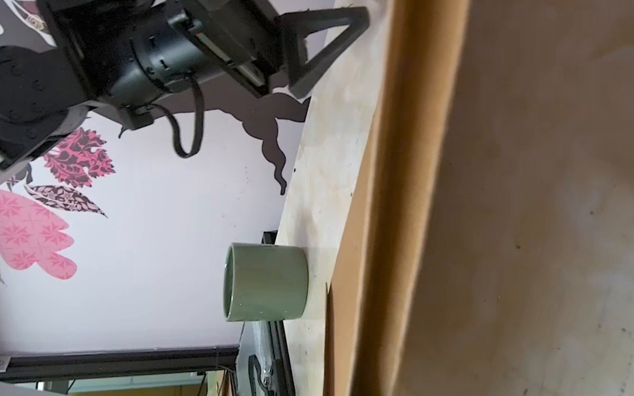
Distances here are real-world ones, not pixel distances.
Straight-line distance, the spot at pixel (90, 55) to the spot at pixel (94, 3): three centimetres.
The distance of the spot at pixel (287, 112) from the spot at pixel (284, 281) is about twenty-five centimetres.
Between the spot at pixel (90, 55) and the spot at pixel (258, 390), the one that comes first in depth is the spot at pixel (90, 55).
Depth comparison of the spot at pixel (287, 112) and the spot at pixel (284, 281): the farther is the spot at pixel (287, 112).
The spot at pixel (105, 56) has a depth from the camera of twenty-eight centimetres.
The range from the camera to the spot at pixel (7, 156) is twenty-six centimetres.
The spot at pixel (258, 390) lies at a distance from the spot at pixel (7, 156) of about forty-two centimetres.
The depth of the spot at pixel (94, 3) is twenty-seven centimetres.
